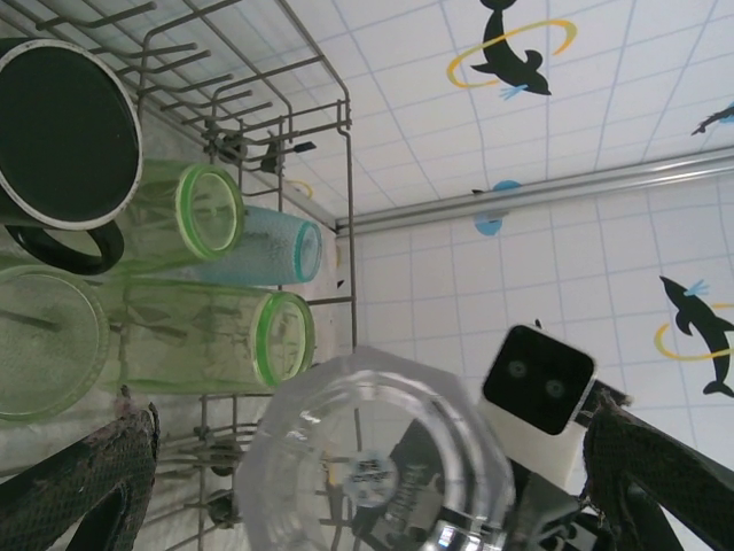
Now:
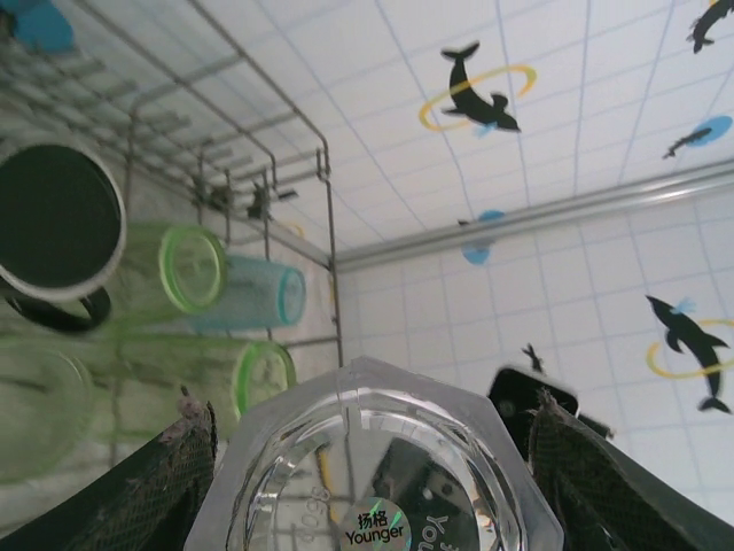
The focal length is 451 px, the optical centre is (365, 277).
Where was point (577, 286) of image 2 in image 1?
[590, 263]
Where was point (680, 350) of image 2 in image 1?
[690, 333]
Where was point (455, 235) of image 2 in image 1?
[468, 204]
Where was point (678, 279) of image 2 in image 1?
[694, 261]
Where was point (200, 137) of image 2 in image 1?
[213, 76]
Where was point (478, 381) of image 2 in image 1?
[481, 353]
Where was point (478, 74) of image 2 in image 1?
[516, 27]
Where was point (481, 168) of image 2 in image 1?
[503, 133]
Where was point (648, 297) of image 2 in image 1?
[662, 278]
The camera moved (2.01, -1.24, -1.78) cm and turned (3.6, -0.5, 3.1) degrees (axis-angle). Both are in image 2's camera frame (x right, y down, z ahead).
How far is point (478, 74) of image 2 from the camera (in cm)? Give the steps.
In image 1: (516, 27)
Lens distortion: small
With the camera's turn undone = (516, 27) rotated by (-3.6, 0.5, -3.1) degrees = (503, 55)
Parallax in x = 503 - 478 = 25 px
Pixels from centre = 503 - 365 = 138 px
Depth = (focal length · move right - pixels from centre · move ahead) / parallax = (451 · 2.01 - 138 · (-1.78)) / 25 = (906.51 - (-245.64)) / 25 = 1152.15 / 25 = 46.1 cm
